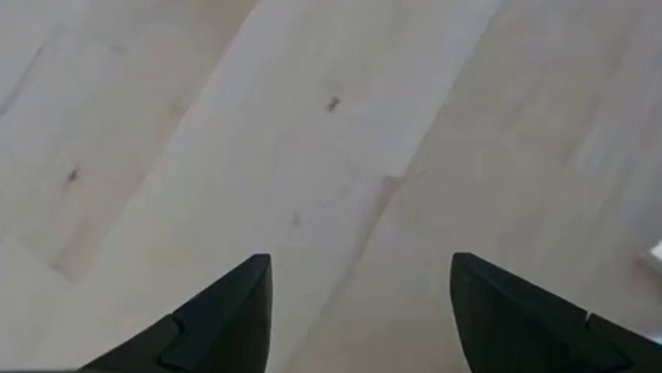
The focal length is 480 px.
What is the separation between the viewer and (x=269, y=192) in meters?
0.185

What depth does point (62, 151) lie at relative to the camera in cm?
21.2

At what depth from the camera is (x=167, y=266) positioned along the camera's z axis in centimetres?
18.6

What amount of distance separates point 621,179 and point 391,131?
0.259 feet

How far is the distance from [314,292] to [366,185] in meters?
0.044

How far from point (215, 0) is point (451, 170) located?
0.132 meters

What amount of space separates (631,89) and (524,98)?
0.035 metres

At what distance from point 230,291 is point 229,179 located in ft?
0.364

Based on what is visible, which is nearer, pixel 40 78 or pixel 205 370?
pixel 205 370

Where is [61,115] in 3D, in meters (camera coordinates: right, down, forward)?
(-0.126, -0.033, 0.217)

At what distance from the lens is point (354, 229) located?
6.87 inches

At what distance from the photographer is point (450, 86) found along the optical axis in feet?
0.598

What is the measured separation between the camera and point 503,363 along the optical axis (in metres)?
0.084

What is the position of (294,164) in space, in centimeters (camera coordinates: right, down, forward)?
(-1.5, -0.9, 18.7)

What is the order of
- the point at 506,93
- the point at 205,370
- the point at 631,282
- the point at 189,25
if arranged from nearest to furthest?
1. the point at 205,370
2. the point at 631,282
3. the point at 506,93
4. the point at 189,25

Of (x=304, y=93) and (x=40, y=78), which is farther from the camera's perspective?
(x=40, y=78)

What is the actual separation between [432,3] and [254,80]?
79 millimetres

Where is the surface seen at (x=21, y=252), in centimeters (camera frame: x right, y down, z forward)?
(-13.5, 2.9, 20.1)

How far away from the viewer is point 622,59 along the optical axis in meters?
0.172

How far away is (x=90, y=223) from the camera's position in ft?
0.650

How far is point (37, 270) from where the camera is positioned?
0.197 meters

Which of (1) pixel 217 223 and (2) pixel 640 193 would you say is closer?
(2) pixel 640 193

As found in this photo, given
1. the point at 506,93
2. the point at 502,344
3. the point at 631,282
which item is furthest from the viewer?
the point at 506,93
